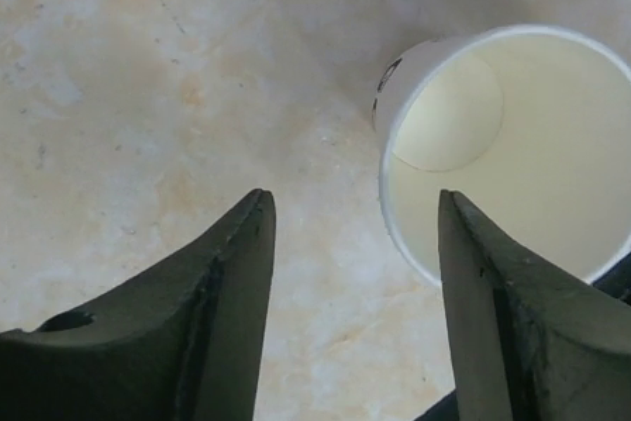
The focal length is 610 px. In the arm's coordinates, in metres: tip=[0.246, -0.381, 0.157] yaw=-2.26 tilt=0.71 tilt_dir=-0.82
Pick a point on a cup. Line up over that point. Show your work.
Cup: at (513, 107)
Spot straight below the gripper: (321, 121)
Gap right in the picture: about 0.087 m
Gap up in the picture: about 0.007 m
Picture right, in the arm's axes = (cos(yaw), sin(yaw)) = (cos(-2.26), sin(-2.26)) = (-0.636, -0.772)
Picture up, in the arm's axes = (-sin(yaw), cos(yaw)) = (0.772, -0.636)
Move = gap right * picture right + gap up * picture up = 0.087 * (-0.636, -0.772) + 0.007 * (0.772, -0.636) = (-0.050, -0.072) m
Goal = tip + move = (0.246, -0.381) + (-0.050, -0.072) = (0.196, -0.453) m
Distance to move = sqrt((-0.050)^2 + (-0.072)^2) = 0.088 m
Lined up before the move (within 0.02 m)? 0.088 >= 0.02, so no
